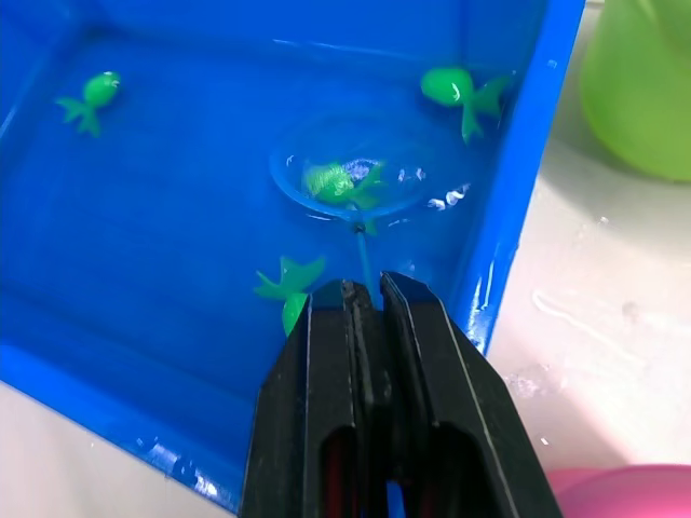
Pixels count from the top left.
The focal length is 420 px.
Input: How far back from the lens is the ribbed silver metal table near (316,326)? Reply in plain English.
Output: This image doesn't seem to have a ribbed silver metal table in it.
Input: Let me know the depth of the green fish near (334,180). Reply in plain English.
Output: Somewhere near 0.184 m.
Input: The surface at (366,84) is how far from the surface at (569,412)? Reply in plain English.
Output: 0.177 m
